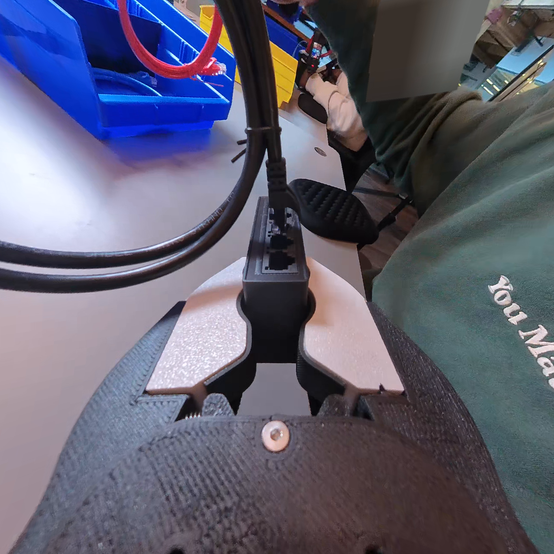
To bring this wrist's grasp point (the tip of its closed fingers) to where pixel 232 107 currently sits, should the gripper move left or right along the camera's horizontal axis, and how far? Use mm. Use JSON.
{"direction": "left", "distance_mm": 92}

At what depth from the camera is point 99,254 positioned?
0.08 meters

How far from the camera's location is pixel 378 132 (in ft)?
1.27

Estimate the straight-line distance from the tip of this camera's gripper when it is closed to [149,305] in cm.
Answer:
11.7

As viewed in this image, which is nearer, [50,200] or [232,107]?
[50,200]

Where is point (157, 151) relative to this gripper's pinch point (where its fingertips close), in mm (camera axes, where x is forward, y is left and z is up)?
(156, 155, 154)

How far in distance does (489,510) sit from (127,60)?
21.52 inches

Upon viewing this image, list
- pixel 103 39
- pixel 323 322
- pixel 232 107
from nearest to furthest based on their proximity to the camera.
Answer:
pixel 323 322 < pixel 103 39 < pixel 232 107

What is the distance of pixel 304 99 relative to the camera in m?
0.85

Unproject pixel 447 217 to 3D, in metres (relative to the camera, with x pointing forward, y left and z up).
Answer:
(0.283, -0.208, 0.072)

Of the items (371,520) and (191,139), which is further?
(191,139)

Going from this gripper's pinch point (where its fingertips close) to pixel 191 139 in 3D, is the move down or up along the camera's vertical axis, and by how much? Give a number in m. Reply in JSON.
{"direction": "up", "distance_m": 0.200}

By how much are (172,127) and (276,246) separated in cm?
32.9

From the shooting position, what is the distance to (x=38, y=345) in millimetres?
145

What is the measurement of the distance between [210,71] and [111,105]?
14.5cm

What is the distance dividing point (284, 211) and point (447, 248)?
23.7cm

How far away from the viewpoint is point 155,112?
27.4 cm

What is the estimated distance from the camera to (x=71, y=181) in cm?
22.0

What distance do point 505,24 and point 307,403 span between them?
779.5cm

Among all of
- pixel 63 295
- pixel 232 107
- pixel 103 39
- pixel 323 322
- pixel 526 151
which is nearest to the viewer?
pixel 323 322

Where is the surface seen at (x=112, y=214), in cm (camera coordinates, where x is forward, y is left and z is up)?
(22.0, 15.5, 5.9)

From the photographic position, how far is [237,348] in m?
0.07

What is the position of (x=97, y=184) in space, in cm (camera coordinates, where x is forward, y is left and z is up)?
(23.1, 17.9, 9.2)

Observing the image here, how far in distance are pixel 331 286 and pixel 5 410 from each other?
0.605 feet

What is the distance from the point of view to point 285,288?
3.36 inches

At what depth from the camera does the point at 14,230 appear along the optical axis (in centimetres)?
17.6

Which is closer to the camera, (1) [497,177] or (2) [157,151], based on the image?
(1) [497,177]
